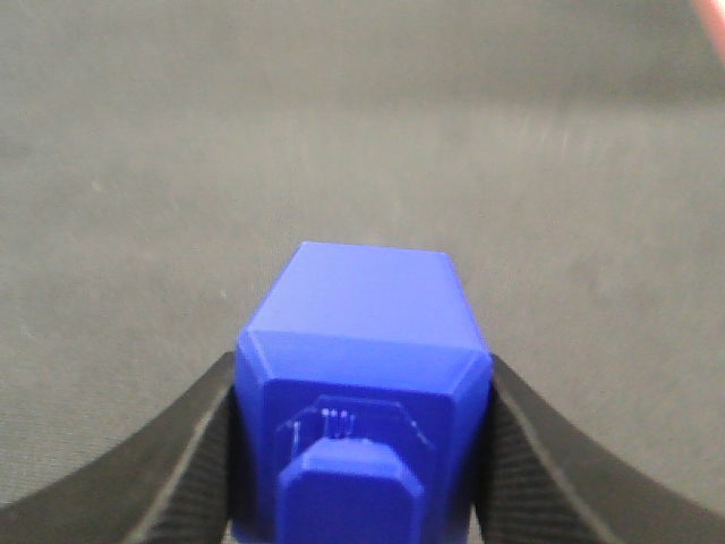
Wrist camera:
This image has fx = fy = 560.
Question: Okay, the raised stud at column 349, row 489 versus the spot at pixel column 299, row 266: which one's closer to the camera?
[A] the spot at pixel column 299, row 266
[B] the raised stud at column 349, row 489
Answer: [B]

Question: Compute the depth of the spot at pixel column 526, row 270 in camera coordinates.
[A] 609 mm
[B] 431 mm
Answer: [B]

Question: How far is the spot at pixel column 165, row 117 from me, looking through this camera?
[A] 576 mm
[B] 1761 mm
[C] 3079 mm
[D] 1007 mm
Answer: [A]

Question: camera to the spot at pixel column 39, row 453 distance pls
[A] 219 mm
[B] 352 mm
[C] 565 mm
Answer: [B]

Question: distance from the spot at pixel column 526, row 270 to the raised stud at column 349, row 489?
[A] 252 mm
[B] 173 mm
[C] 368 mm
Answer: [C]

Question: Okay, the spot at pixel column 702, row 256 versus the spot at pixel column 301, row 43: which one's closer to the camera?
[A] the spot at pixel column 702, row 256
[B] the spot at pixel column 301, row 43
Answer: [A]

